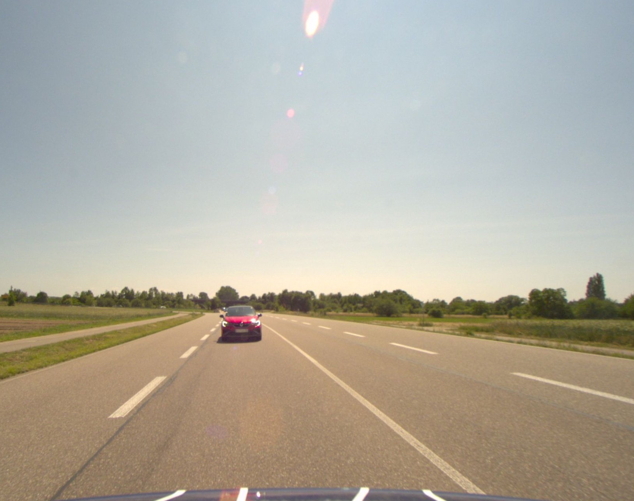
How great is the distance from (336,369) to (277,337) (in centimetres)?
909

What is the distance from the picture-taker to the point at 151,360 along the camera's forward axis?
10418 mm

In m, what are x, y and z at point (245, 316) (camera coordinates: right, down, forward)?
(-3.66, 3.30, 17.49)

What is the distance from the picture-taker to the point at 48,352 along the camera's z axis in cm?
1182

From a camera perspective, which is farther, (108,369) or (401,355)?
(401,355)

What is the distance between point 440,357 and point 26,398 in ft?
34.8

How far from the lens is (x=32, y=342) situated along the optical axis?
14.8m

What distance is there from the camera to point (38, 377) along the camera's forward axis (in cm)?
764

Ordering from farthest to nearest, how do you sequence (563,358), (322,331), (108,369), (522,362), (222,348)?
1. (322,331)
2. (222,348)
3. (563,358)
4. (522,362)
5. (108,369)

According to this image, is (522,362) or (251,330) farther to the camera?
(251,330)

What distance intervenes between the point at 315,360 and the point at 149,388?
16.6 ft

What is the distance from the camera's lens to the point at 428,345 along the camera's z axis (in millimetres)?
13918

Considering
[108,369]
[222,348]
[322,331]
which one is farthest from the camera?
[322,331]

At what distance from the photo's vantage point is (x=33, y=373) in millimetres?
7863

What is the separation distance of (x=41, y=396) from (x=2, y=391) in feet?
4.37

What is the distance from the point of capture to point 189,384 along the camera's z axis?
709 cm

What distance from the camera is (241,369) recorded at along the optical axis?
28.8 feet

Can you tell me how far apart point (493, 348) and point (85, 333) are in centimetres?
2205

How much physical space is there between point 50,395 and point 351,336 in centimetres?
1404

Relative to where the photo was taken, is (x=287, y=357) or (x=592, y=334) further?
(x=592, y=334)

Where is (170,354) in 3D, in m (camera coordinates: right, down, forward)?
(-5.30, 3.67, 11.75)

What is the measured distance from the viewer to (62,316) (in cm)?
4530

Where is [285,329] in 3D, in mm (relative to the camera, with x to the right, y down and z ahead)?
(-2177, 5235, 23469)
